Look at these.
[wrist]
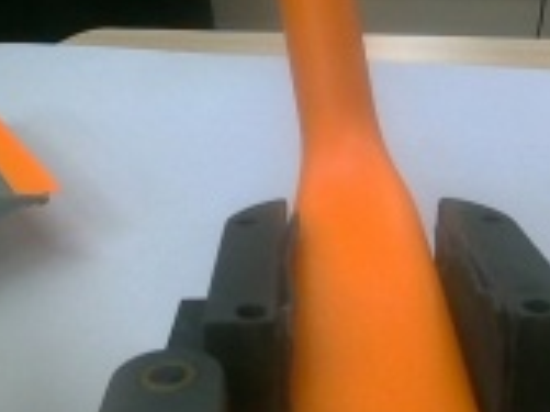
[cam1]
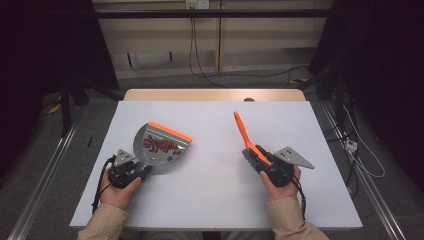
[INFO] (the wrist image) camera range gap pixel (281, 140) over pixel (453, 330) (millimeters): 279
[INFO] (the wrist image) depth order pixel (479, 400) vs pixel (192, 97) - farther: pixel (192, 97)
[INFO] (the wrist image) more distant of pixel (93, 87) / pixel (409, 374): pixel (93, 87)
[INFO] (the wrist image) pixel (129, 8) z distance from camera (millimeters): 1416
